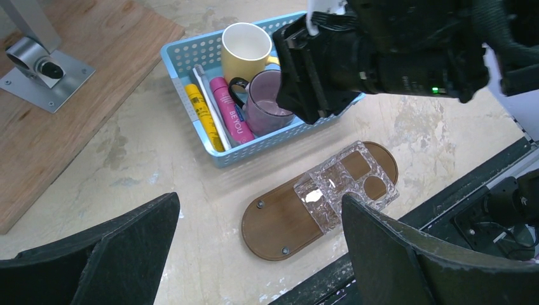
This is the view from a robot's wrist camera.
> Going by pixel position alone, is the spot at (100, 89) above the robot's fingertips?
Yes.
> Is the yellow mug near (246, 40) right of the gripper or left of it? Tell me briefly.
From what I can see, left.
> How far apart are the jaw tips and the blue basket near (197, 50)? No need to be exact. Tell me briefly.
40 cm away.
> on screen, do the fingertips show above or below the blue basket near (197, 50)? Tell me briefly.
The fingertips appear below the blue basket near (197, 50) in the photo.
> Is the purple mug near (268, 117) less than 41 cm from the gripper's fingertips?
Yes
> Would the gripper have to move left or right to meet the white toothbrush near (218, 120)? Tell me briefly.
From what I can see, left.
